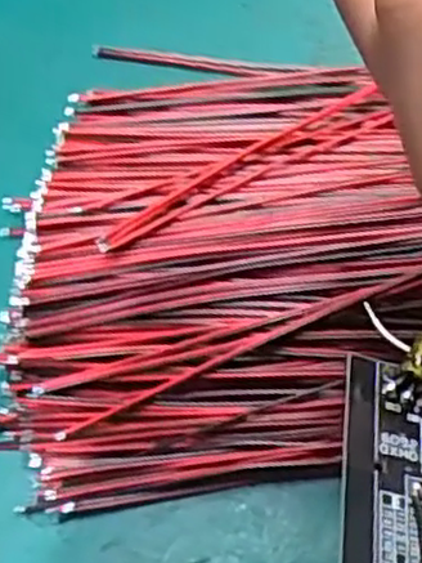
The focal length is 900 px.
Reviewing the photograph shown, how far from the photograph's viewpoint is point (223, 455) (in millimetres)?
183

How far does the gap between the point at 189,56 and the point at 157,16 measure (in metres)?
0.02

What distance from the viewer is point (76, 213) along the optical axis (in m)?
0.20

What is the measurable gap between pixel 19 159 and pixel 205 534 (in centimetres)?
11.4

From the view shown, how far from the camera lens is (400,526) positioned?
100 mm

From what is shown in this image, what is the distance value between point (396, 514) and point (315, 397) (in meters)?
0.08

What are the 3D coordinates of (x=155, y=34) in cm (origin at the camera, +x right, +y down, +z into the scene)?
(-1.6, -7.3, 26.9)

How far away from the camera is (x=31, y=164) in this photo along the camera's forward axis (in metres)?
0.24

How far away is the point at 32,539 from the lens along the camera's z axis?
7.12 inches

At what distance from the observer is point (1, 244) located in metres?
0.22

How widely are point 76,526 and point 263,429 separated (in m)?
0.04

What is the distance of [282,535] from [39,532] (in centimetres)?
4.8

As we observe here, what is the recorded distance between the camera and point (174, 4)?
0.911 feet

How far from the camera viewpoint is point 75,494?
0.596ft

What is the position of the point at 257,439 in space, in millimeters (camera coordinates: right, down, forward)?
(10, 33, 184)

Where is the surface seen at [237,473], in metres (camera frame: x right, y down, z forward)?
(0.006, 0.039, 0.183)

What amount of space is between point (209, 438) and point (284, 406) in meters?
0.02

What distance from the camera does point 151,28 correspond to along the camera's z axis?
27.0cm
